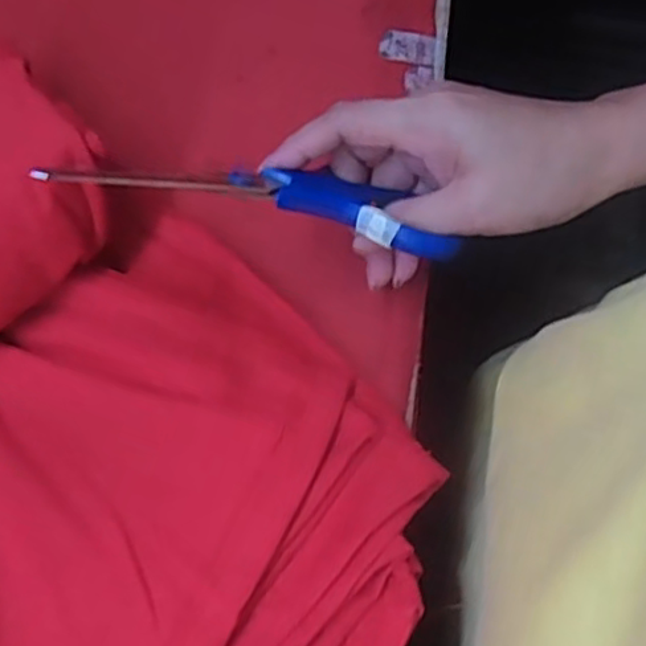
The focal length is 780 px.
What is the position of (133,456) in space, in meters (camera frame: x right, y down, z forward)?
(-0.082, 0.057, 0.335)

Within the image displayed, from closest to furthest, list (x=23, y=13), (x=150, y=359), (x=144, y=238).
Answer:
1. (x=150, y=359)
2. (x=144, y=238)
3. (x=23, y=13)

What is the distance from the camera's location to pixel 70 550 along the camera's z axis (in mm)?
326

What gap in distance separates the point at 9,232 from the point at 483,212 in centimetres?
19.2

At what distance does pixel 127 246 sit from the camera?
14.88 inches

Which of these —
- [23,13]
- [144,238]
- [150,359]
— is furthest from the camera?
[23,13]

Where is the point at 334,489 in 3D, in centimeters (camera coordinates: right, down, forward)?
(0.5, 7.5, 35.0)

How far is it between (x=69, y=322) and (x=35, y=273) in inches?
1.19

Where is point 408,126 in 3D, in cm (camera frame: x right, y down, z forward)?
(3.4, -7.8, 31.4)

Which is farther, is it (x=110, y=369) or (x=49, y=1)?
(x=49, y=1)

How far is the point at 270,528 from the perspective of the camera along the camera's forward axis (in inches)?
13.32

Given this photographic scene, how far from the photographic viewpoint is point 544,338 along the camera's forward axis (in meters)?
0.30

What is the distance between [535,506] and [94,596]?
0.19m

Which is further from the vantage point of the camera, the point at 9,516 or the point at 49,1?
the point at 49,1

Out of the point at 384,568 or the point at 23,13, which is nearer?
the point at 384,568

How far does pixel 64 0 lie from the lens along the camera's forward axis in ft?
1.43

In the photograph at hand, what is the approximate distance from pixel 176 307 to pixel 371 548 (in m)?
0.14

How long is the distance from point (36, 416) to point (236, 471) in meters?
0.09

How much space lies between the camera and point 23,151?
32.7cm

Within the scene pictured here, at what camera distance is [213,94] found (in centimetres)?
43.3

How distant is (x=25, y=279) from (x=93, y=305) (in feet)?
0.11

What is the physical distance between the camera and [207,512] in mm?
335

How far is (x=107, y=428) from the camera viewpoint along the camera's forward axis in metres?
0.33
